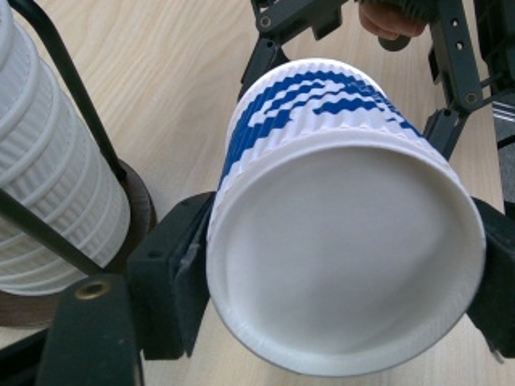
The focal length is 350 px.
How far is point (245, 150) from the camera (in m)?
0.073
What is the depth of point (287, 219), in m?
0.071
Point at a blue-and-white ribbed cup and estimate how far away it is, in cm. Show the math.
Location: (345, 237)
Endpoints: (224, 323), (425, 140)
Size in pixels = √((425 - 224)² + (323 - 140)²) = 272 px
Actual size ≈ 5.7 cm
Depth = focal length · actual size / size in pixels = 350 · 5.7 / 272 = 7.3 cm
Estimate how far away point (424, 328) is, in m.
0.079
